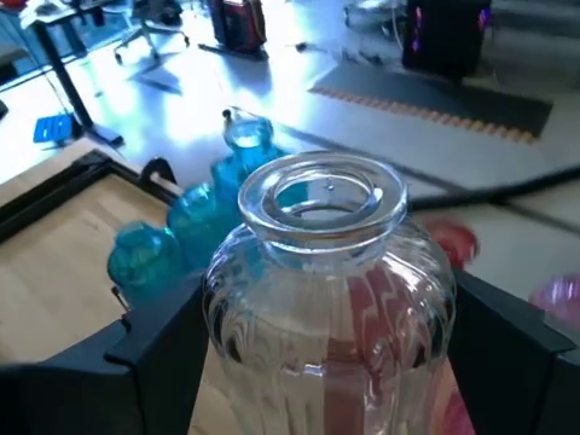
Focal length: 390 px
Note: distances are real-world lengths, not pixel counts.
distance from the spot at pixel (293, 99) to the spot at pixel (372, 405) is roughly 2.76 m
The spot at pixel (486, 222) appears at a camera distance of 1.73 m.
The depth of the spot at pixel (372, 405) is 0.08 m.
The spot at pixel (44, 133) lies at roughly 2.57 m from the camera.
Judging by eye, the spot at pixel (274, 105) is 2.66 m from the camera.
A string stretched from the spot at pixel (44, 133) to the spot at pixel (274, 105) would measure 1.55 m.
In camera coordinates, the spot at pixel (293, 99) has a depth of 2.70 m.
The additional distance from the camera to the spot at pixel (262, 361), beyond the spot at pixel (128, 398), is 0.03 m.
